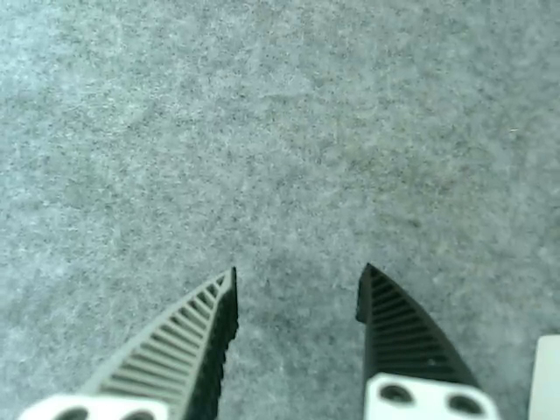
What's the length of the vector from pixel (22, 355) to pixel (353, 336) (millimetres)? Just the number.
132
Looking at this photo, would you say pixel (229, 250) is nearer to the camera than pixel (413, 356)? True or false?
False
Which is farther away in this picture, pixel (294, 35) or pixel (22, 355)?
pixel (294, 35)
